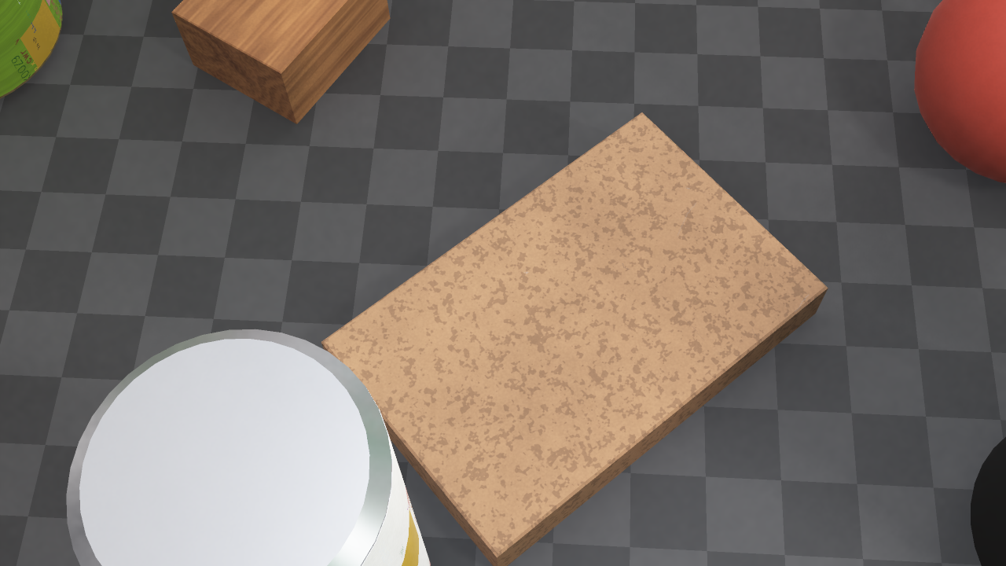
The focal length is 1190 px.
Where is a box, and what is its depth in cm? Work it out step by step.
Position in the image: (573, 335)
Opposite edges: (407, 459), (729, 195)
Apparent size = sqrt((729 - 407)^2 + (459 - 195)^2) = 416 px
Real size: about 13.2 cm
Depth = focal length * real size / apparent size = 1190 * 13.2 / 416 = 37.8 cm
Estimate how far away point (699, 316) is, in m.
0.363
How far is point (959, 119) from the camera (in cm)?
37.0
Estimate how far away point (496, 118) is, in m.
0.421
